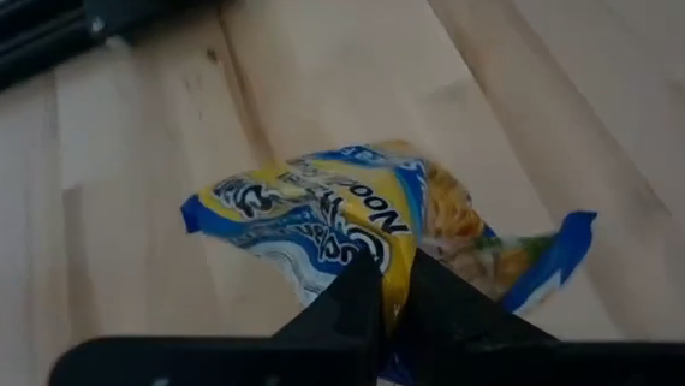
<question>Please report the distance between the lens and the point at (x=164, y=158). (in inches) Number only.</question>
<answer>10.2</answer>
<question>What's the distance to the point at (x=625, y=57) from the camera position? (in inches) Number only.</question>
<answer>8.2</answer>
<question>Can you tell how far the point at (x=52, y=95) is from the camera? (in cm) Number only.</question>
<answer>30.8</answer>
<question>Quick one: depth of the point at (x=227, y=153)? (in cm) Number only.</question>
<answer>24.7</answer>
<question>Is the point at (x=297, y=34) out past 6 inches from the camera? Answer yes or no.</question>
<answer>yes</answer>
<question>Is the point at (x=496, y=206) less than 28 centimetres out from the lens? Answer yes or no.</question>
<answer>yes</answer>
